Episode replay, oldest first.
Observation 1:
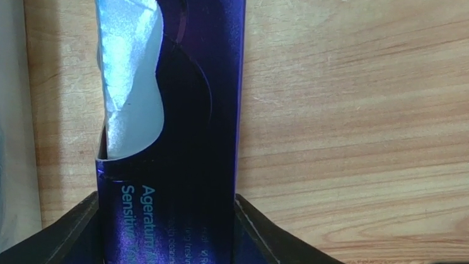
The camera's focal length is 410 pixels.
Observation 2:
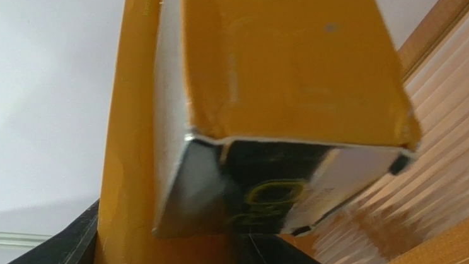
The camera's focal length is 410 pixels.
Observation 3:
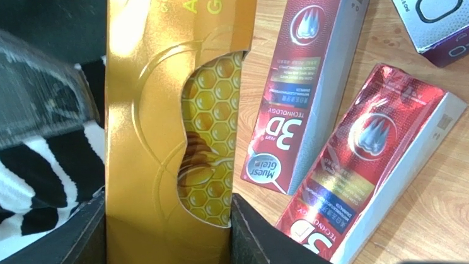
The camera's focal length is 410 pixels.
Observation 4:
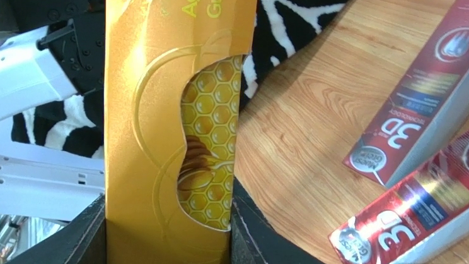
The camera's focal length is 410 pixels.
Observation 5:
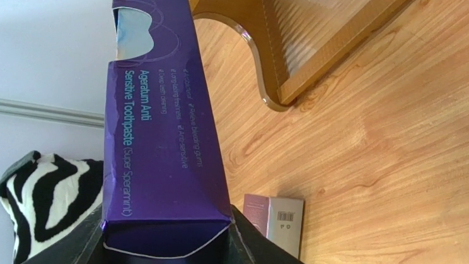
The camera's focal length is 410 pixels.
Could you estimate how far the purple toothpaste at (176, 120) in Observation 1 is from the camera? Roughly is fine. 11 cm
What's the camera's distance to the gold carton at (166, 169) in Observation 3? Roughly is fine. 12 cm
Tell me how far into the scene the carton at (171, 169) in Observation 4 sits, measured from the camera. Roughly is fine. 11 cm
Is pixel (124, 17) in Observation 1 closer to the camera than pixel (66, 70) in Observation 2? Yes
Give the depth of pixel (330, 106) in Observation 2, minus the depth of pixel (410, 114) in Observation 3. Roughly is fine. -23 cm
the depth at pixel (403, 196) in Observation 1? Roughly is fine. 18 cm
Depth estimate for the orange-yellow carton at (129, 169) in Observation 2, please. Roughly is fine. 10 cm
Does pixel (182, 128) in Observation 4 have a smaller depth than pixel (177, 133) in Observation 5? Yes
